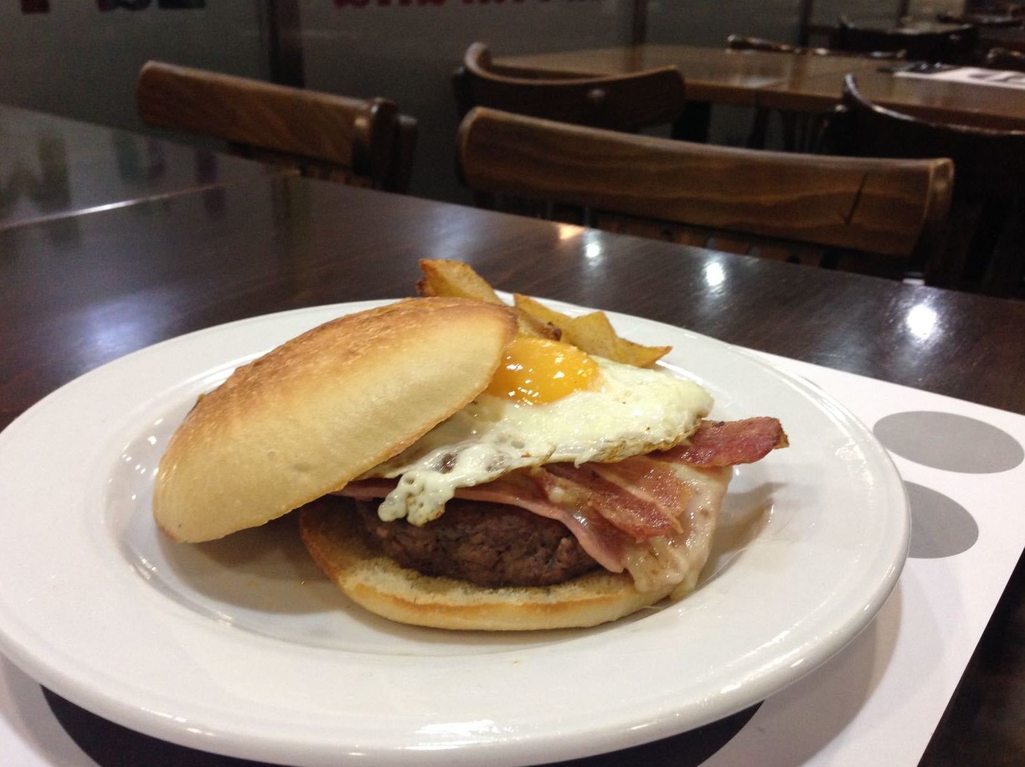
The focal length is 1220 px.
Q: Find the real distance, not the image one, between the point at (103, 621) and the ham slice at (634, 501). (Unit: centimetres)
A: ~14.5 centimetres.
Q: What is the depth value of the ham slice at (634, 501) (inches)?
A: ~13.6 inches.
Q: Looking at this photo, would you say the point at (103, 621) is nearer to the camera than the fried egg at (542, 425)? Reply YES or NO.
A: YES.
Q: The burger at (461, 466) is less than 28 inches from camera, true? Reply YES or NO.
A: YES.
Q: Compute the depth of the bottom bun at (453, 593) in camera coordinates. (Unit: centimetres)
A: ~33.7 centimetres.
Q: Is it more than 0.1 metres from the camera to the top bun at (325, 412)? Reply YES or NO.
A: YES.
